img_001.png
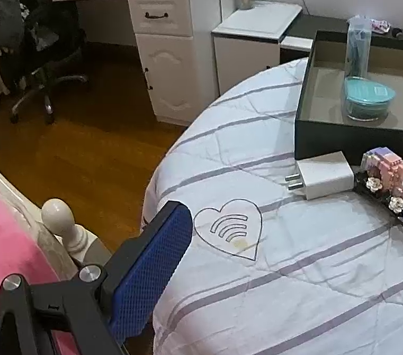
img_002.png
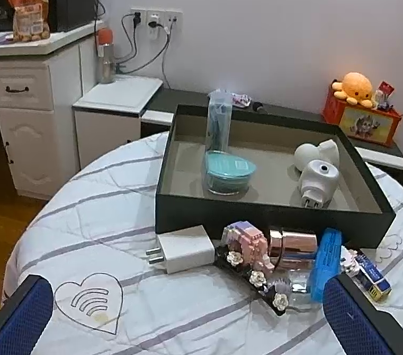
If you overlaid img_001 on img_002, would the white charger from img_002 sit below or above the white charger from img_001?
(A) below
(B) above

A

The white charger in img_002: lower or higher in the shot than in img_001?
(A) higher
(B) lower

B

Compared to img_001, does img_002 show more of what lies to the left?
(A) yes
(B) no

B

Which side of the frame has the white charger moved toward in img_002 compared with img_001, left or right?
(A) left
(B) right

A

